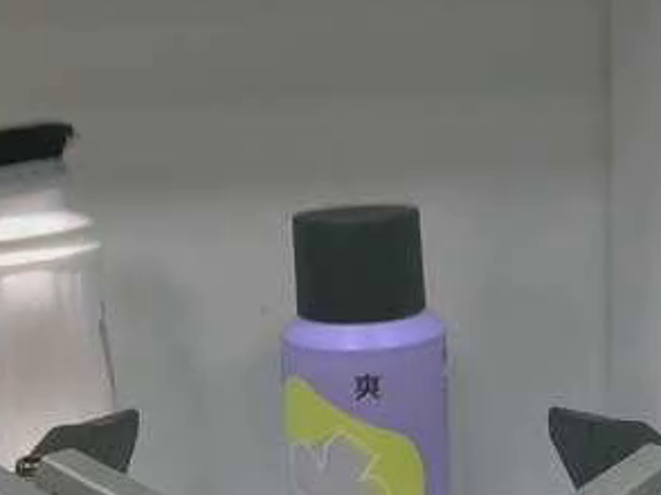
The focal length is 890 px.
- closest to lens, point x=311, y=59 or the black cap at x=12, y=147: black cap at x=12, y=147
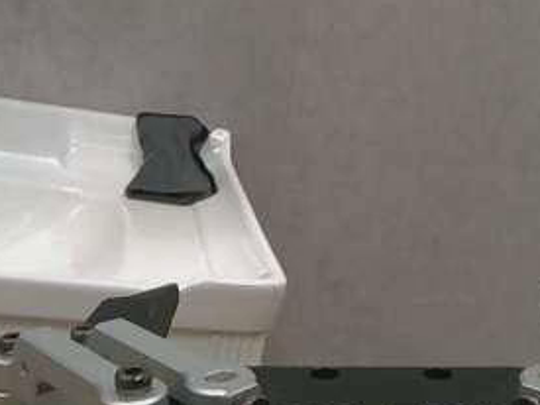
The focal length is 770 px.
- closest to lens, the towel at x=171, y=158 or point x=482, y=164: towel at x=171, y=158
